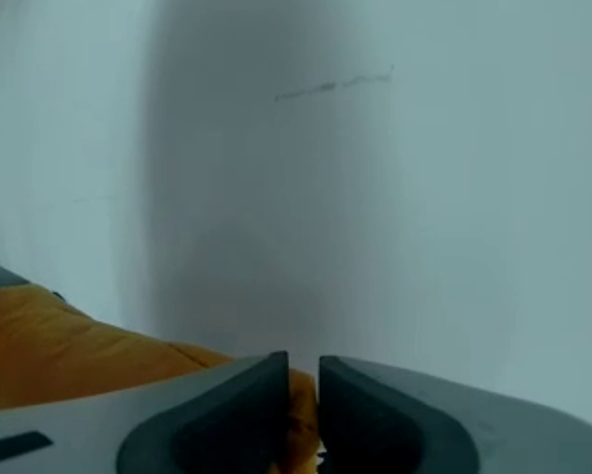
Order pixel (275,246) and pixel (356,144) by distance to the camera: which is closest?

pixel (356,144)

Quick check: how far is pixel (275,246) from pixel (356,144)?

0.114 meters

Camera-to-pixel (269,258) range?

0.256 meters

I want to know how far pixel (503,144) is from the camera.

0.145 meters

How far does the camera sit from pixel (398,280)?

0.201 meters

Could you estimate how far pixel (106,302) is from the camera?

0.492 meters

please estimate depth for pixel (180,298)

0.344 meters

